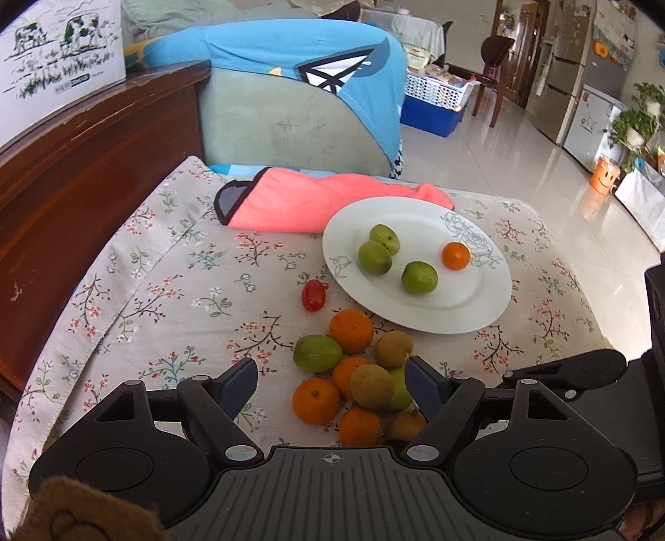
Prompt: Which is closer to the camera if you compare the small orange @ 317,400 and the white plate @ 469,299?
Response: the small orange

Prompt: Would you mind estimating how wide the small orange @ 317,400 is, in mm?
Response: 31 millimetres

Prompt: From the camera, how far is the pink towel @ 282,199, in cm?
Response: 33.6 centimetres

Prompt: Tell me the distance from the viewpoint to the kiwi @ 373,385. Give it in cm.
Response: 18.0 centimetres

